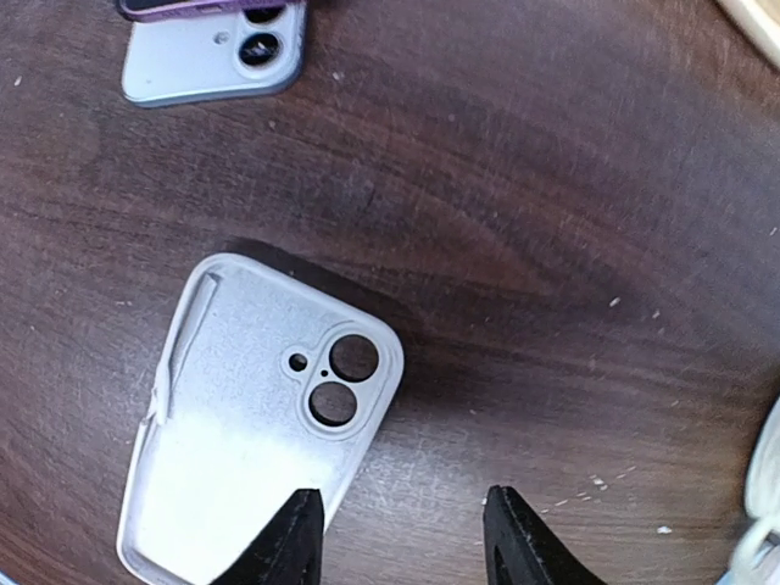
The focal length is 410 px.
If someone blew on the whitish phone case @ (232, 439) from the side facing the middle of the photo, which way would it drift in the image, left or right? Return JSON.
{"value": "left"}
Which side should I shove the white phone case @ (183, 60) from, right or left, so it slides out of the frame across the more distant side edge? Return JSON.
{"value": "left"}
